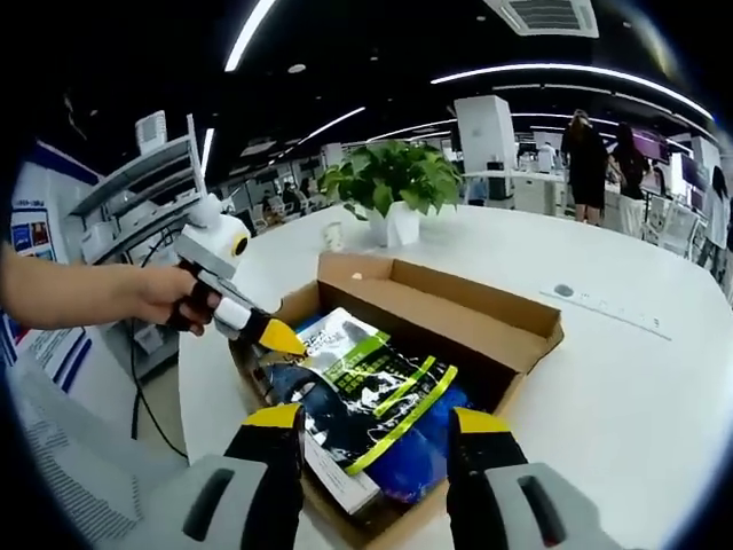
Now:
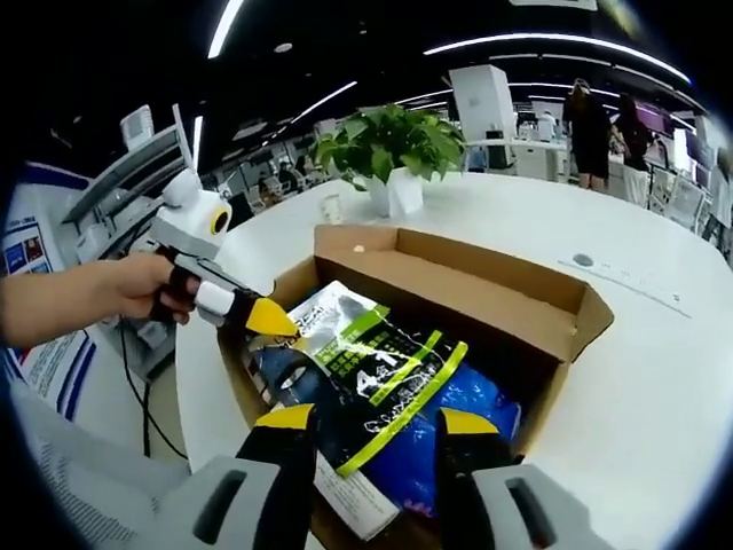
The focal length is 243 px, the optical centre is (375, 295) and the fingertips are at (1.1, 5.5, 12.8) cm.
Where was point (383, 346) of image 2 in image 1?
[384, 367]
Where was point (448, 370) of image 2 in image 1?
[440, 389]
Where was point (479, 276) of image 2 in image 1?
[462, 305]
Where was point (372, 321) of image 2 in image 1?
[375, 345]
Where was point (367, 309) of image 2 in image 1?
[369, 335]
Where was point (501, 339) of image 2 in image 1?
[478, 360]
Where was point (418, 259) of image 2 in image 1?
[410, 288]
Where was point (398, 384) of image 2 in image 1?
[398, 400]
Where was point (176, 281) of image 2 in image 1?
[198, 294]
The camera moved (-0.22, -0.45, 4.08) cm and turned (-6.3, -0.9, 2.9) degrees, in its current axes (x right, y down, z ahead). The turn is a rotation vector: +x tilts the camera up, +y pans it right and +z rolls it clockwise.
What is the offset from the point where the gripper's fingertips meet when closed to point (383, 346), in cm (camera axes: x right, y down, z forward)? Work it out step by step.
In image 1: (384, 367)
Lens distortion: too large to triangulate
Depth ≈ 17.7 cm
Right of the camera = (x − centre x) × depth / focal length = (383 − 375) × 17.7 / 243 = 0.6 cm
Down from the camera = (y − centre y) × depth / focal length = (346 − 295) × 17.7 / 243 = 3.7 cm
Offset = (right, down, depth) − fingertips = (0.6, 3.7, 17.7) − (1.1, 5.5, 12.8) = (-0.5, -1.8, 4.9) cm
Would closing now pinch that exact spot? no
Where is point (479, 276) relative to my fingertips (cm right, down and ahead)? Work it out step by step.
In image 1: (462, 305)
Lens distortion: too large to triangulate
Depth ≈ 29.5 cm
Right of the camera ≈ 13.5 cm
Down from the camera ≈ -2.5 cm
Offset = (right, down, depth) − fingertips = (13.5, -2.5, 29.5) − (1.1, 5.5, 12.8) = (12.4, -8.0, 16.7) cm
Would closing now pinch that exact spot? no
